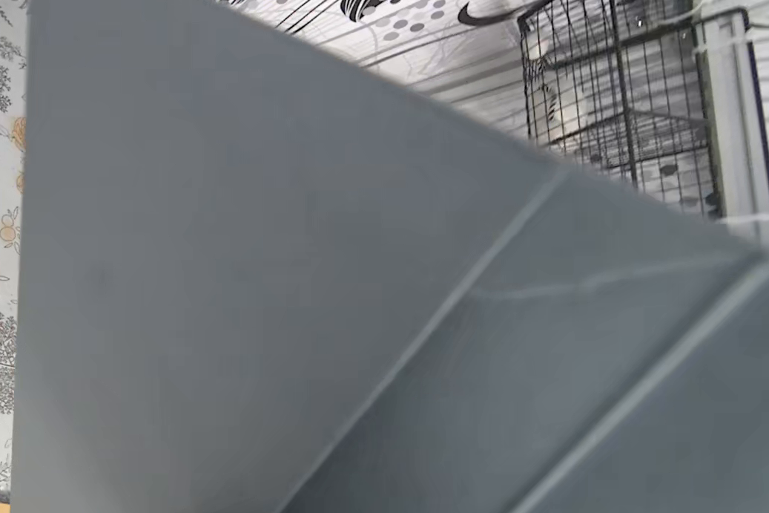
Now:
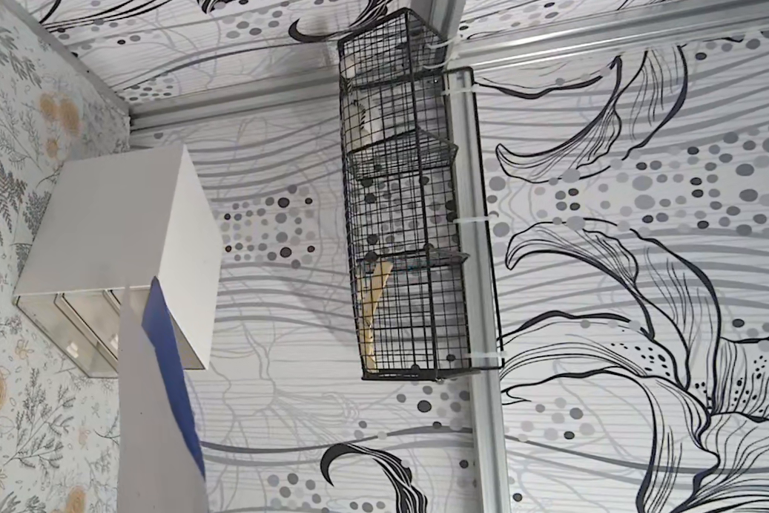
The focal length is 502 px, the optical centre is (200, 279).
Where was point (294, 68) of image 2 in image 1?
[474, 56]
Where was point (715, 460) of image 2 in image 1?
out of view
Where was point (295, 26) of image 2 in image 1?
[465, 11]
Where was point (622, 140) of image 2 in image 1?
out of view
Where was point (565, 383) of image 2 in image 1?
out of view
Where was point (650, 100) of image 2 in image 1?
out of view
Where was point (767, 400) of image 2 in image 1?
out of view
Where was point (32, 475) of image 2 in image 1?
hidden
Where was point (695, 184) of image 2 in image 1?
out of view
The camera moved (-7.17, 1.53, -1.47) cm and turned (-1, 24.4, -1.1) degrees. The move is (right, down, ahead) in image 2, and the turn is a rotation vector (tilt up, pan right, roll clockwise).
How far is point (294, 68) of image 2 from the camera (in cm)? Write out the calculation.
Match in image 1: (474, 56)
Lens distortion: small, but non-square pixels can throw off triangulation
Estimated depth ≈ 68.5 cm
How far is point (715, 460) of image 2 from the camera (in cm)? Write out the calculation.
Match in image 1: out of view, so can't triangulate
Estimated depth ≈ 53.4 cm
